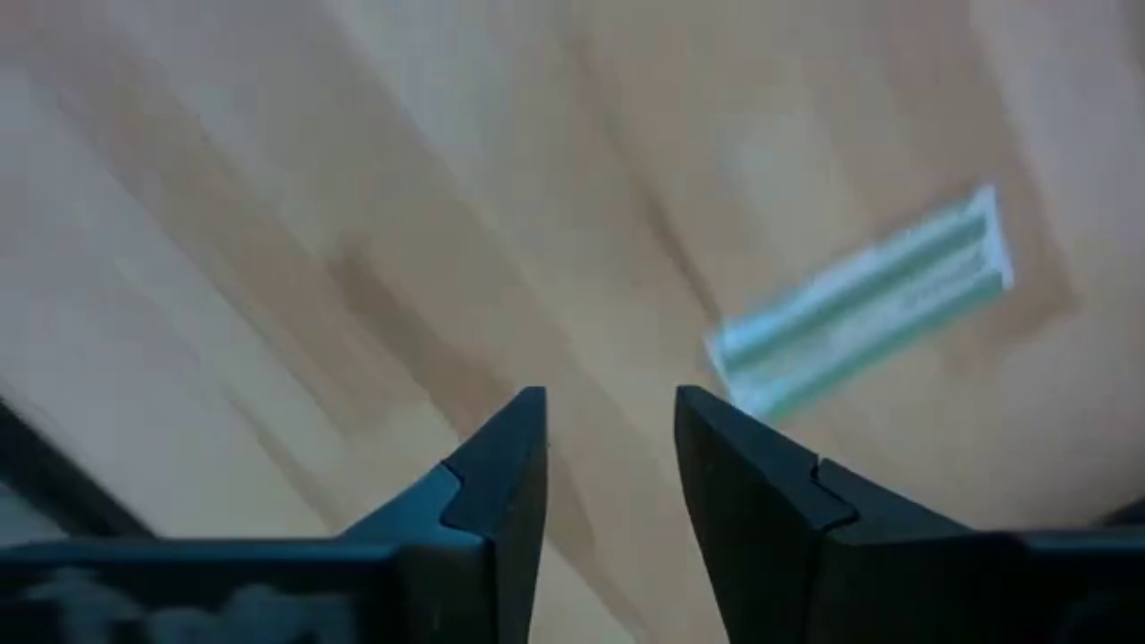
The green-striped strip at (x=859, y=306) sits 17.0 cm from the camera.
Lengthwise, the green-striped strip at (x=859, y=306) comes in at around 9.0 cm.
